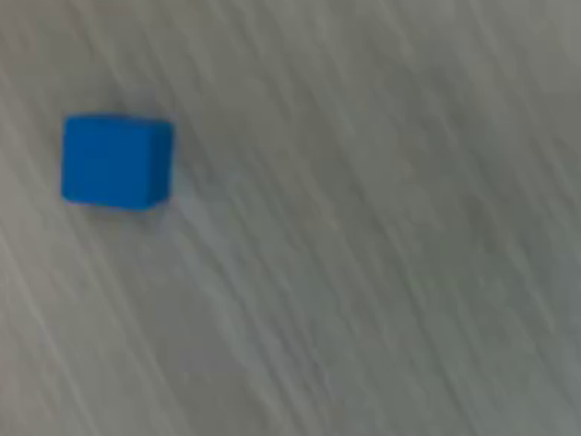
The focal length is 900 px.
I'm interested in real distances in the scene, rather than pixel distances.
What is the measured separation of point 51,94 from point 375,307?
0.123 m

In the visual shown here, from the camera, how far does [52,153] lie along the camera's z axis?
0.964 ft

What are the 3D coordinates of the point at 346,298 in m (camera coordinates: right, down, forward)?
(0.018, 0.026, 0.287)

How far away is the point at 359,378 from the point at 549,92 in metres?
0.107

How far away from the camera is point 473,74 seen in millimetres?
267

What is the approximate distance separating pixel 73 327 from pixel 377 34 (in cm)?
13.8

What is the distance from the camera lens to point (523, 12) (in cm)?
26.1

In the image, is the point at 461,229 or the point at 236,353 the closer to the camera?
the point at 461,229

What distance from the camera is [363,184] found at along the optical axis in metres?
0.279

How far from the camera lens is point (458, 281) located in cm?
27.9

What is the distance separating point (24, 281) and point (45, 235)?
1.8cm

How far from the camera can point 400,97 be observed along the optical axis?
27.2cm

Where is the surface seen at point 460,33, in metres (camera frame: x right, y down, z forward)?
(0.050, -0.054, 0.265)

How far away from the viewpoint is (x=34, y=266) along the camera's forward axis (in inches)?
11.91

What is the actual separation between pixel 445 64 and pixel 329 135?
0.041 meters

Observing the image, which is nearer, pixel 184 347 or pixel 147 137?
pixel 147 137

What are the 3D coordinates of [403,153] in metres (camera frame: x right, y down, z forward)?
(0.035, -0.020, 0.275)

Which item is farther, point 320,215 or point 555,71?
point 320,215

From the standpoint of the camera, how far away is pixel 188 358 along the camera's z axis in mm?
300

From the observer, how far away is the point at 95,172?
0.266m

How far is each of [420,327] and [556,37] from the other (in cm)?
9.7
